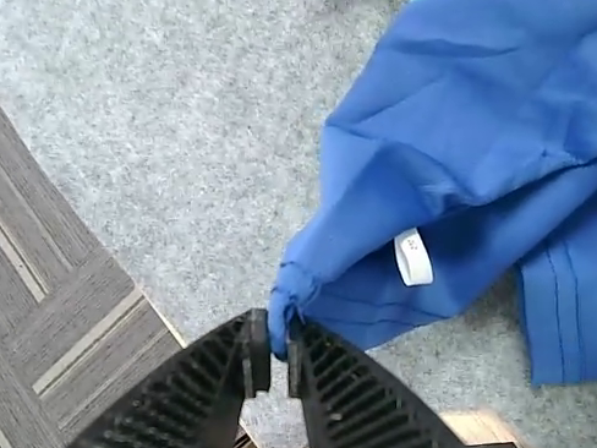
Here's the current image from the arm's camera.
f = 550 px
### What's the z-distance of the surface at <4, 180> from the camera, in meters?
About 1.133 meters

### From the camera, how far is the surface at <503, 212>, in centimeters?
About 18.7 centimeters

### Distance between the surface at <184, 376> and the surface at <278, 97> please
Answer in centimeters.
About 17.3 centimeters

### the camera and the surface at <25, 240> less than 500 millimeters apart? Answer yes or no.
No

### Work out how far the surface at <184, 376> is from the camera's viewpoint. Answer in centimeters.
About 10.1 centimeters

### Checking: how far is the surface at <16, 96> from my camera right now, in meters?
About 0.283 meters

